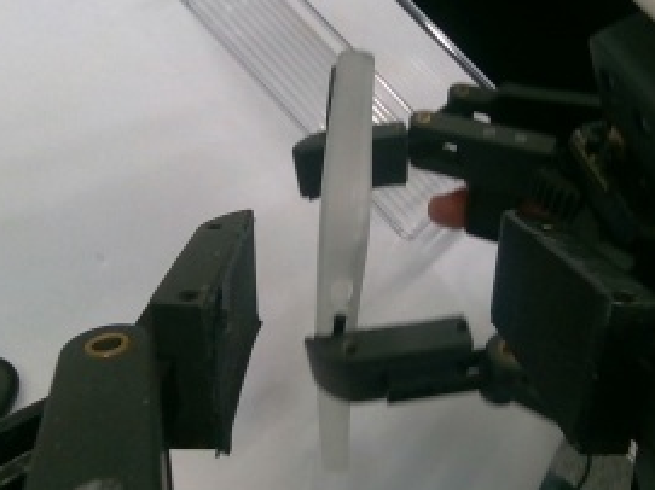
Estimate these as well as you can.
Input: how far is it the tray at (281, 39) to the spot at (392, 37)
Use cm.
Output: roughly 12.6 cm
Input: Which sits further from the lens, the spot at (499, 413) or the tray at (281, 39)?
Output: the tray at (281, 39)
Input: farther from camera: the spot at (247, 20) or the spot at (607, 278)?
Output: the spot at (247, 20)
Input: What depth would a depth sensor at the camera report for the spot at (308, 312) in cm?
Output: roughly 29.2 cm
